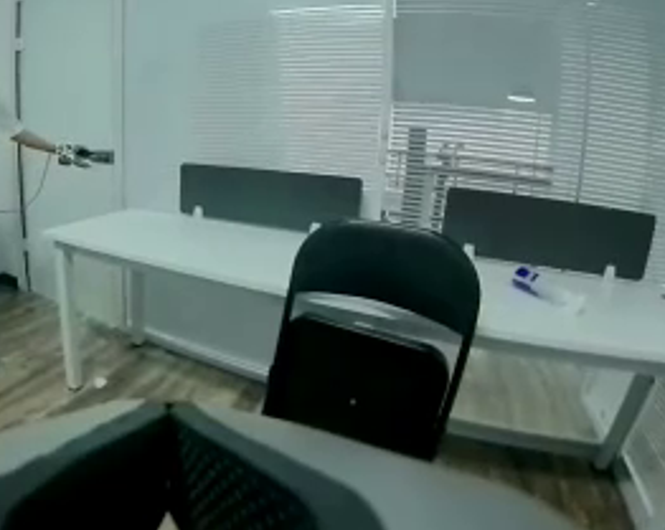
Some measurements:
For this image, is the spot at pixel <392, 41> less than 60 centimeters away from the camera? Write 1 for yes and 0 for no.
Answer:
0
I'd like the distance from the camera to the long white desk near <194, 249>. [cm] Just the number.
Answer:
123
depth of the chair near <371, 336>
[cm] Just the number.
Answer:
93
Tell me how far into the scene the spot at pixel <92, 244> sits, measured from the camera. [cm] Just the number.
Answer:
114
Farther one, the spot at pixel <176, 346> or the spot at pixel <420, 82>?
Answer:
spot at pixel <176, 346>
